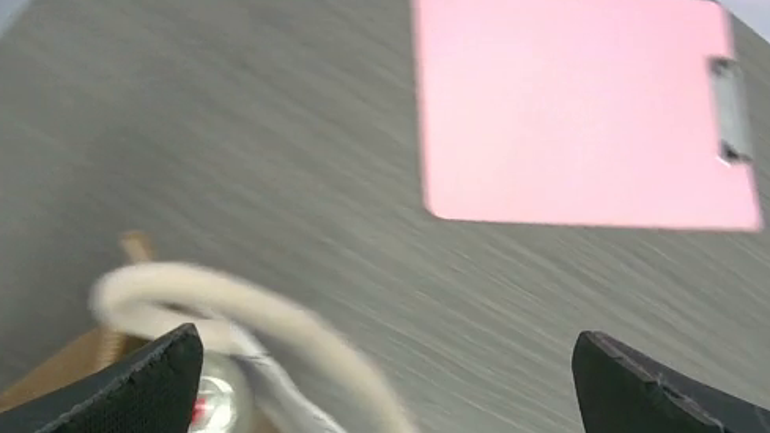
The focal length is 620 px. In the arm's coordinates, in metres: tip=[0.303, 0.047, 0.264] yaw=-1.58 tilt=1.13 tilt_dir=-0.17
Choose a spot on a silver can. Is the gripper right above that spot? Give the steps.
Silver can: pixel (222, 408)
Going straight down, the gripper lands at: (266, 380)
Gap right in the picture ≈ -0.032 m
Gap up in the picture ≈ -0.017 m
Picture right, in the arm's axes = (cos(yaw), sin(yaw)) = (cos(-1.58), sin(-1.58)) = (-0.009, -1.000)
Picture up, in the arm's axes = (-sin(yaw), cos(yaw)) = (1.000, -0.009)
Move = gap right × picture right + gap up × picture up = -0.032 × (-0.009, -1.000) + (-0.017) × (1.000, -0.009) = (-0.017, 0.032) m
Goal = tip + move = (0.303, 0.047) + (-0.017, 0.032) = (0.286, 0.079) m
Length of the move = √((-0.017)² + 0.032²) = 0.036 m
Lined up (within 0.02 m)? 0.036 ≥ 0.02, so no
